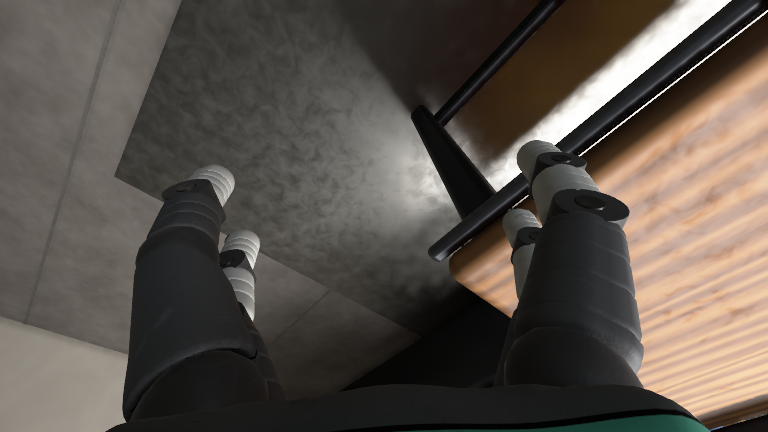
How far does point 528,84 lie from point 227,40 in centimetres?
105.9

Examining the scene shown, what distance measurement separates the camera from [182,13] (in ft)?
2.761

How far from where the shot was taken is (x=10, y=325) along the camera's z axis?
1582 mm

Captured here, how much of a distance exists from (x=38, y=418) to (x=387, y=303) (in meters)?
1.963

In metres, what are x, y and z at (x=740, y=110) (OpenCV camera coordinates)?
(0.310, -0.092, 0.234)

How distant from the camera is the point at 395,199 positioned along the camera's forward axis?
1242 millimetres

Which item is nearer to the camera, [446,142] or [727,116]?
[727,116]

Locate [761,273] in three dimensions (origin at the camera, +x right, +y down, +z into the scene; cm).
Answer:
(49.5, 7.5, 35.3)

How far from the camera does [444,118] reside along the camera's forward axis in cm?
82.3

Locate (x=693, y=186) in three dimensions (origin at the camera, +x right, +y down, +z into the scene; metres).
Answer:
(0.316, -0.030, 0.275)

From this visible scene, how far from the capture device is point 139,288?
5.9cm

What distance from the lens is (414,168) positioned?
3.809ft

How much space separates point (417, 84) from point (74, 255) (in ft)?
6.071

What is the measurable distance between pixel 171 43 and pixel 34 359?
2045mm

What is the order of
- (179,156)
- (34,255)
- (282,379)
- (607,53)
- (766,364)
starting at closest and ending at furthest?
(766,364)
(607,53)
(179,156)
(34,255)
(282,379)

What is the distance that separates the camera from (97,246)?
132.9 cm

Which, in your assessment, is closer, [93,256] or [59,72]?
[59,72]

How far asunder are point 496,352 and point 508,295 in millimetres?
1262

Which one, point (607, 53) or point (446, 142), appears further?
point (607, 53)

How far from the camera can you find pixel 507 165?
1171mm

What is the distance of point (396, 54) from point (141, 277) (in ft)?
3.412

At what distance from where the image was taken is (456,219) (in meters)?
1.318

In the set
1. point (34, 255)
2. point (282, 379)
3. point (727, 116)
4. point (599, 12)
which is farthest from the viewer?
point (282, 379)
